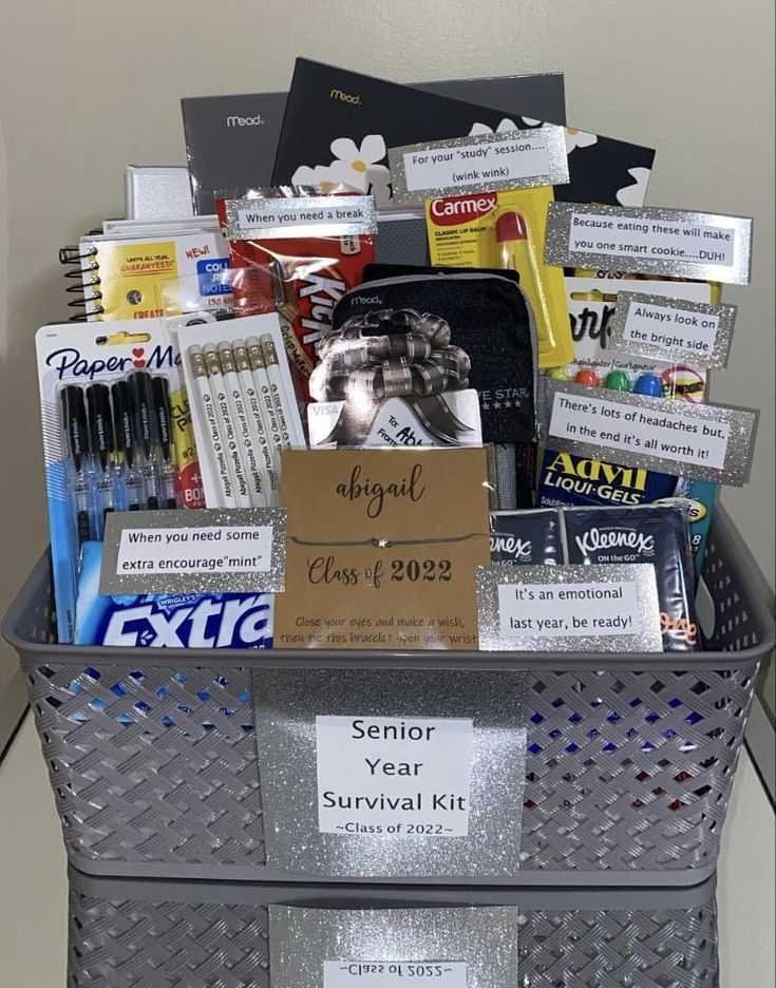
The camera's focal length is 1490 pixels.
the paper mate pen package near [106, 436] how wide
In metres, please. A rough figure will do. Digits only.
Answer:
0.08
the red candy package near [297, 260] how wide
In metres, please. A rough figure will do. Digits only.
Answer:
0.08
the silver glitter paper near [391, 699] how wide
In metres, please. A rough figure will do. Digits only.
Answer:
0.13
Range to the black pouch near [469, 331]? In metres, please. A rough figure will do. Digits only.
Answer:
0.81
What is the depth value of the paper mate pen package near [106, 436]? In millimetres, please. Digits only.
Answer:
778
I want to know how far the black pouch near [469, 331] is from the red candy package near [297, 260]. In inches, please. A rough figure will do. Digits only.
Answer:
5
